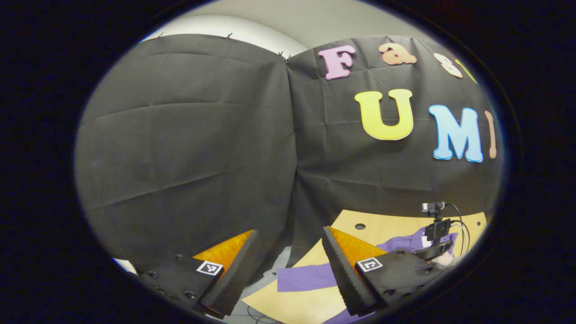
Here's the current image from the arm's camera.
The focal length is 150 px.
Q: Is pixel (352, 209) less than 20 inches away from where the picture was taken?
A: no
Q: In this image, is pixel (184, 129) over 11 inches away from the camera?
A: yes
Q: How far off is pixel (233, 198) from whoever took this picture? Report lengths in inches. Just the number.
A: 27.4
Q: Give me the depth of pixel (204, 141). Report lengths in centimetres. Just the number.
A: 57.2
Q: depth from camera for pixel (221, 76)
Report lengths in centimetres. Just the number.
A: 59.1
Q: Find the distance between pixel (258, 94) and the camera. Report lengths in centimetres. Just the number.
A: 83.2
